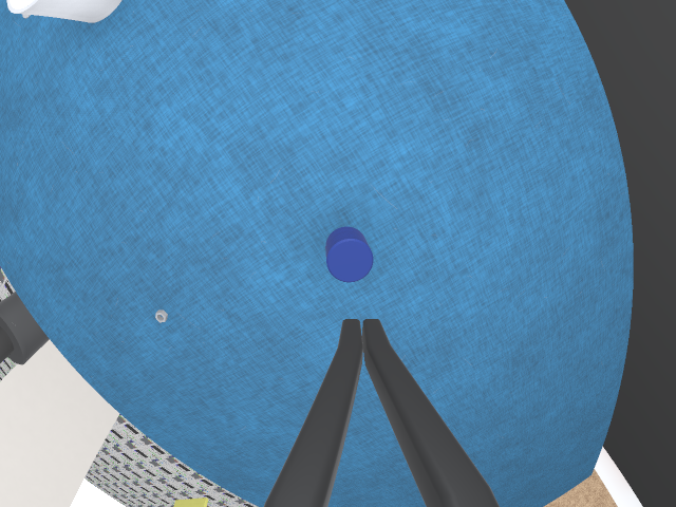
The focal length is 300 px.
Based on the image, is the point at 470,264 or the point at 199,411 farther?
the point at 199,411

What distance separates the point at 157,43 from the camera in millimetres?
152

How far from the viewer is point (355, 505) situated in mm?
374

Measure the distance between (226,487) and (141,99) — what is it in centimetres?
50.1

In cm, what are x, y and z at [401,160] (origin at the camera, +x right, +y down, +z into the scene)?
(4.4, -6.4, 19.6)

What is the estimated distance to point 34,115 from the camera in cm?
15.2

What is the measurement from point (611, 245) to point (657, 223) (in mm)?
151

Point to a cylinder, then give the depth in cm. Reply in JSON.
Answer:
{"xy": [348, 255], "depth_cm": 18.6}

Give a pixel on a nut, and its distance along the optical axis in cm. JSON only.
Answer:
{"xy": [161, 318], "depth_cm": 22.6}

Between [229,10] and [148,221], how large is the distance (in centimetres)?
16.7

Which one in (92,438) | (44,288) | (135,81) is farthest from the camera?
(92,438)

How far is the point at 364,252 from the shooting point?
186mm

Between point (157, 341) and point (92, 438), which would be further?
point (92, 438)

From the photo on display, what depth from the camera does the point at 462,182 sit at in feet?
0.668

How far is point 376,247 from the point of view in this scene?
0.713ft

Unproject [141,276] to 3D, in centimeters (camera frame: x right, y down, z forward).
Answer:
(-16.4, 1.9, 21.3)

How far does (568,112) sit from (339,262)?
9.23 inches

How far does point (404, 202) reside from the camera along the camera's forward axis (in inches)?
8.14

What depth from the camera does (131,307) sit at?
8.78 inches
